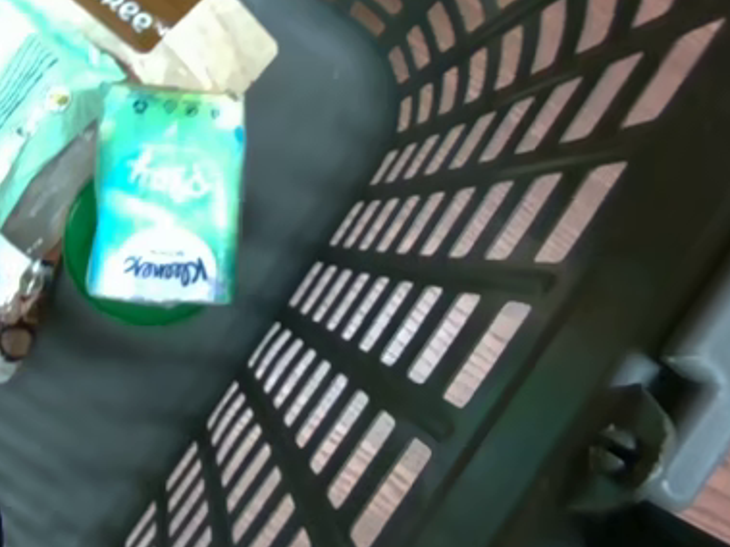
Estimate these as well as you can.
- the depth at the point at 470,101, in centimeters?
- 26.5 cm.
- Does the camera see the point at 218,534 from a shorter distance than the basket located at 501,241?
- No.
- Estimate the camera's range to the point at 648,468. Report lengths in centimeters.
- 9.5 cm.
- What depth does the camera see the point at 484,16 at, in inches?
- 10.1 in.
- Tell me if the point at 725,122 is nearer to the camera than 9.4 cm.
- No.
